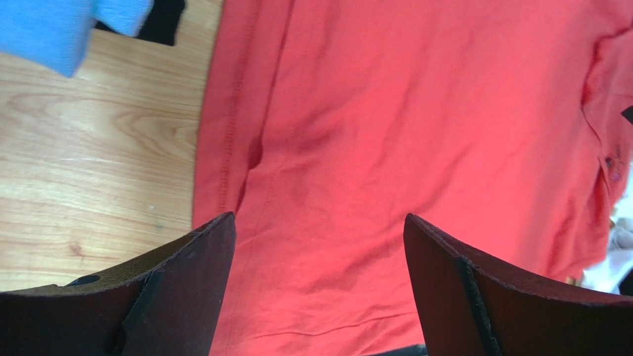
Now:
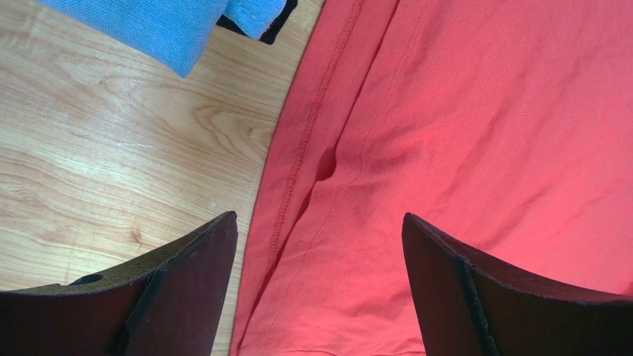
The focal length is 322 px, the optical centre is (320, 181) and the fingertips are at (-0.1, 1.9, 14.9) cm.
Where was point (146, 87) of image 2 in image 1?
[58, 102]
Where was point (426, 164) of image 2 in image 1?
[351, 140]
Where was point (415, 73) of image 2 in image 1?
[323, 58]
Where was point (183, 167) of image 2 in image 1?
[112, 175]
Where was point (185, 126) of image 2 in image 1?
[107, 135]
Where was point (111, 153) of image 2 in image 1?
[33, 170]
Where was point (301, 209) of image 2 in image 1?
[240, 199]
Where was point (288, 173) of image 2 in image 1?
[220, 166]
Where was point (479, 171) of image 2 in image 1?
[403, 140]
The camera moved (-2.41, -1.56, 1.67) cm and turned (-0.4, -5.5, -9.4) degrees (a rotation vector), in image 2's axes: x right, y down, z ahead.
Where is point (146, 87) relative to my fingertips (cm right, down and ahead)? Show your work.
Same point in image 1: (58, 102)
Lens distortion: small
Without the rotation = (58, 102) rotated by (0.4, 5.5, 9.4) degrees = (120, 68)
Parallax in x = 120 - 146 = -26 px
Pixels from centre = 120 - 320 = -200 px
Depth = (focal length × move right - pixels from centre × move ahead) / parallax = (322 × (-2.41) - (-200) × 1.67) / (-26) = (-776.02 - (-334)) / (-26) = -442.02 / (-26) = 17.0 cm
Right of the camera = (x - centre x) × depth / focal length = (146 - 320) × 17.0 / 322 = -9.2 cm
Down from the camera = (y - centre y) × depth / focal length = (87 - 181) × 17.0 / 322 = -5.0 cm
From the fingertips = (right, down, depth) - fingertips = (-9.2, -5.0, 17.0) - (-0.1, 1.9, 14.9) = (-9.1, -6.9, 2.1) cm
Would closing now pinch that exact spot? no
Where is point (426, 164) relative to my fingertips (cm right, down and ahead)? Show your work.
Same point in image 1: (351, 140)
Lens distortion: small
Without the rotation = (351, 140) rotated by (0.4, 5.5, 9.4) degrees = (389, 145)
Parallax in x = 389 - 426 = -37 px
Pixels from centre = 389 - 320 = 69 px
Depth = (focal length × move right - pixels from centre × move ahead) / parallax = (322 × (-2.41) - 69 × 1.67) / (-37) = (-776.02 - 115.23) / (-37) = -891.25 / (-37) = 24.1 cm
Right of the camera = (x - centre x) × depth / focal length = (426 - 320) × 24.1 / 322 = 7.9 cm
Down from the camera = (y - centre y) × depth / focal length = (164 - 181) × 24.1 / 322 = -1.3 cm
From the fingertips = (right, down, depth) - fingertips = (7.9, -1.3, 24.1) - (-0.1, 1.9, 14.9) = (8.0, -3.2, 9.2) cm
Would closing now pinch that exact spot? no
